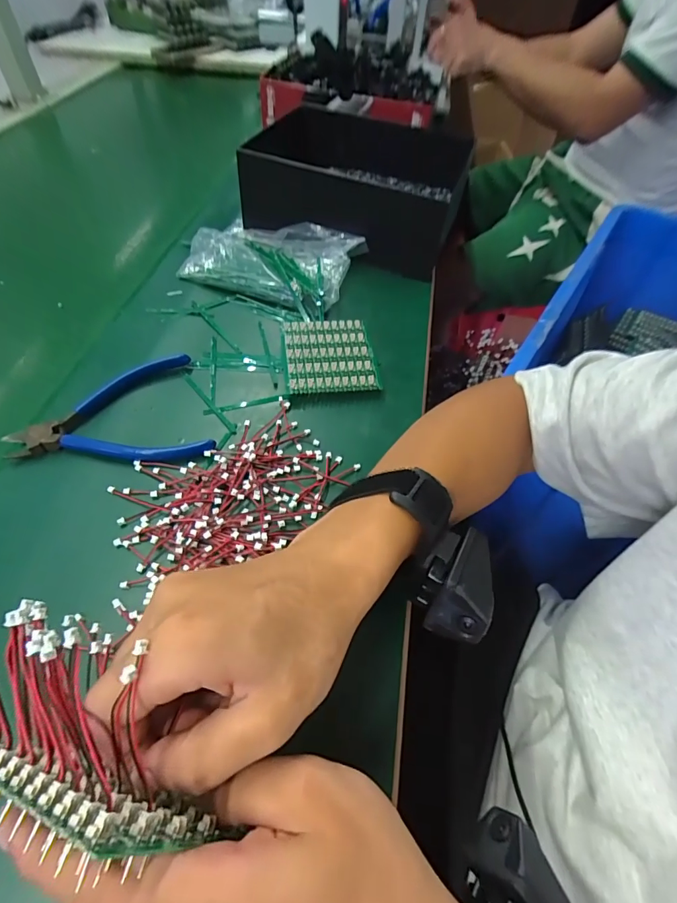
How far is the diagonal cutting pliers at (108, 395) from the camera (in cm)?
34.4
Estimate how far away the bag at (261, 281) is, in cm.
46.1
